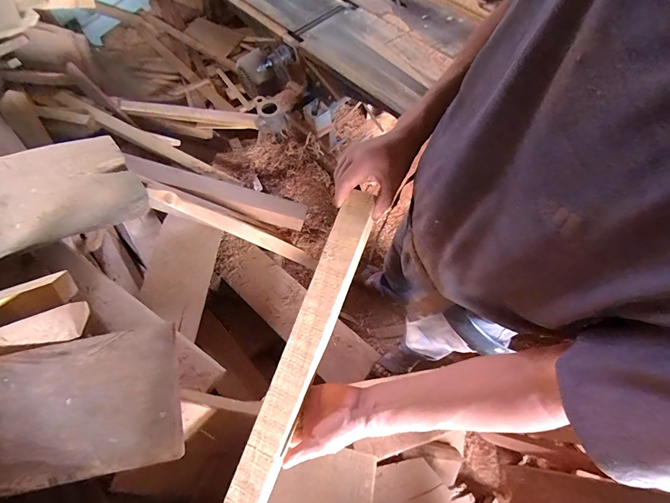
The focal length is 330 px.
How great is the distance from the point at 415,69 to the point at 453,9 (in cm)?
26.7

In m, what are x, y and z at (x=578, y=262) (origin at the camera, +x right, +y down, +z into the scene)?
(0.173, 0.008, 0.231)

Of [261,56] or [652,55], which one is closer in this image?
[652,55]

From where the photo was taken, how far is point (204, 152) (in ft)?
5.545

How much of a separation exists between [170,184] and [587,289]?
123.6 centimetres

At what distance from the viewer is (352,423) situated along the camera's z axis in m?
0.422

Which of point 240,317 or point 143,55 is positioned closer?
point 240,317

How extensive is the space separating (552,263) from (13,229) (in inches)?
45.10

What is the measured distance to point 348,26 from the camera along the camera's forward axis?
3.299 feet

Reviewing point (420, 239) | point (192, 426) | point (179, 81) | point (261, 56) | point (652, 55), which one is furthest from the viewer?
point (179, 81)

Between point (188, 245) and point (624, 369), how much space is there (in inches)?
43.88

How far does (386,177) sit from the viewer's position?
45.8 cm

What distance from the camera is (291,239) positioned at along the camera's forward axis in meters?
1.314

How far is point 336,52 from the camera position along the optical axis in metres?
0.961

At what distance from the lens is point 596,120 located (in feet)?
0.633

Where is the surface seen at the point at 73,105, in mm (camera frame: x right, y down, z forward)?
(-1045, -583, 1302)

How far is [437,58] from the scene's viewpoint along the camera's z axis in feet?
3.052

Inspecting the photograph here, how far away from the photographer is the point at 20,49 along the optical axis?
1.659 m

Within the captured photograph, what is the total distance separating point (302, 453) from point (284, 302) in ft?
2.340

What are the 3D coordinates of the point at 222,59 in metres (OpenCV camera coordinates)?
(-0.715, -1.219, 2.067)

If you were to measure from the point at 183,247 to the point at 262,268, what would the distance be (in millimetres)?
280

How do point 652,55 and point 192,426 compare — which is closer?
point 652,55

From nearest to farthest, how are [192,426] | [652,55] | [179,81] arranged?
[652,55]
[192,426]
[179,81]
